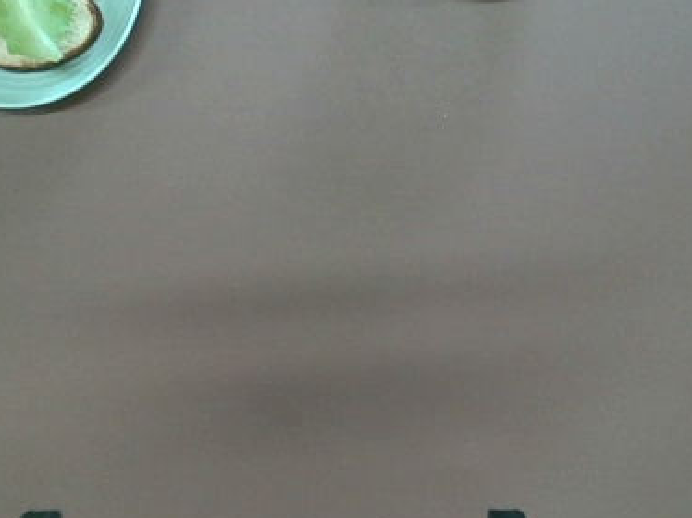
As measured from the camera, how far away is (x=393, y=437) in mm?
555

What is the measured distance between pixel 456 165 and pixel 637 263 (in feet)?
0.498

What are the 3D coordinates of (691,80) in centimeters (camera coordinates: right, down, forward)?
(24.3, -12.6, 50.9)

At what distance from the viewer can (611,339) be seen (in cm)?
54.0

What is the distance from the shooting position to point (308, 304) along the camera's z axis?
0.539 meters

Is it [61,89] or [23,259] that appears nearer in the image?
[61,89]

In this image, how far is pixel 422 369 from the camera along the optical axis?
54.6 centimetres

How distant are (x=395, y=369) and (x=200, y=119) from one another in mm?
235

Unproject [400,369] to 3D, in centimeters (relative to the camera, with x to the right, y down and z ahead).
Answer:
(4.1, 8.3, 54.6)

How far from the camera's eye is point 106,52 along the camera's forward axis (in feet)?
1.641

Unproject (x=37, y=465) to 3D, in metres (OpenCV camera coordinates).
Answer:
(-0.247, 0.165, 0.565)

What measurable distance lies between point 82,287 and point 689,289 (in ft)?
1.488

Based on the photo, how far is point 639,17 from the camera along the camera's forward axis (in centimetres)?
50.3

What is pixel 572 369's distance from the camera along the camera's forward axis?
54.5 centimetres

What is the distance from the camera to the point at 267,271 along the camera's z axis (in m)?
0.535

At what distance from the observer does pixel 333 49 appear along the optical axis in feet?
1.671

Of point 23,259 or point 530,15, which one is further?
point 23,259

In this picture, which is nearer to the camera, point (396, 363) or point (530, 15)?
point (530, 15)

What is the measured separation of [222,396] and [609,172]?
332 mm

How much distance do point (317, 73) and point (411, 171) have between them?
98mm

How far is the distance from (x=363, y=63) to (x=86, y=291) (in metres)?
0.269
